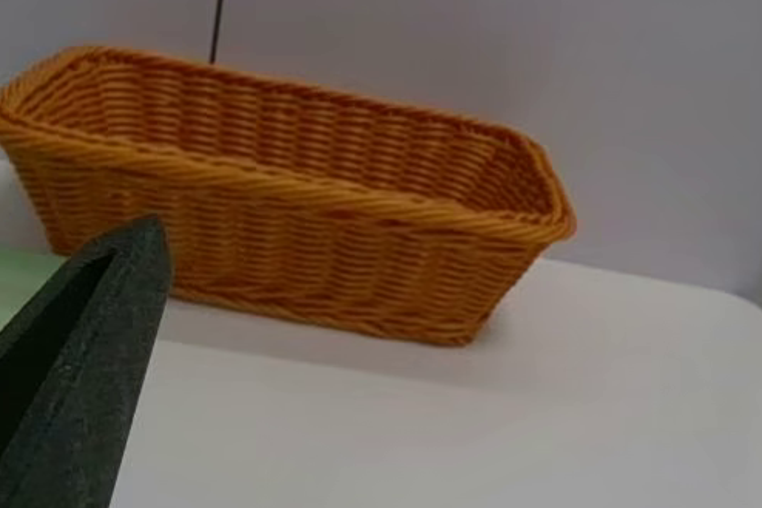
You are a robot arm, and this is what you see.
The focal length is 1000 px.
Please tell me how long the orange basket seen at (361, 213) is.
25 centimetres
